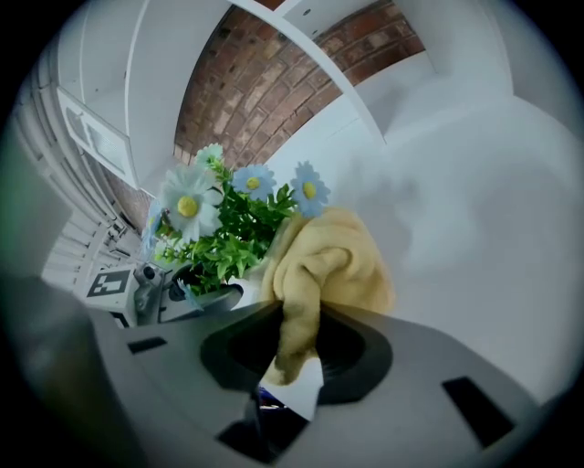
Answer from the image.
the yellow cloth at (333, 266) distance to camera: 10 centimeters.
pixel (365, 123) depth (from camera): 17 centimeters.
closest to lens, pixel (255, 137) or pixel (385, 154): Pixel (385, 154).
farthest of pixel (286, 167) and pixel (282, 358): Pixel (286, 167).
